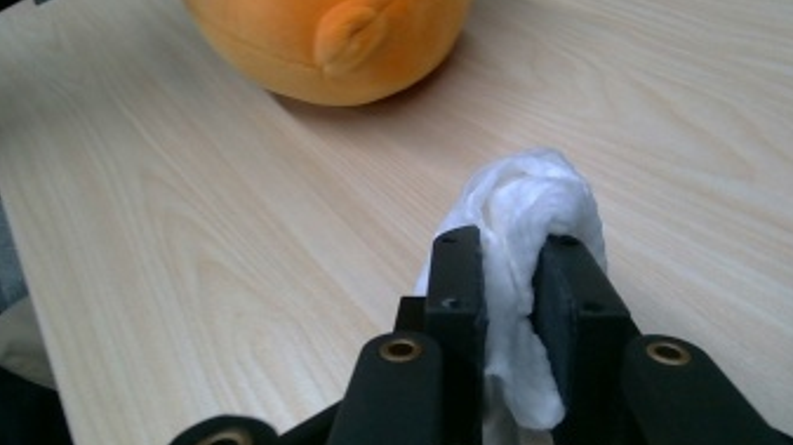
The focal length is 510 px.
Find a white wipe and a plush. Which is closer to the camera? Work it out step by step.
White wipe: pixel (525, 201), depth ≈ 9.3 cm
Plush: pixel (335, 22), depth ≈ 19.7 cm
Compare the depths: 9.3 < 19.7
Closer to the camera: white wipe
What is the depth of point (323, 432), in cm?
6.4
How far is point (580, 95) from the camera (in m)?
0.226
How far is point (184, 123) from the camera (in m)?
0.286
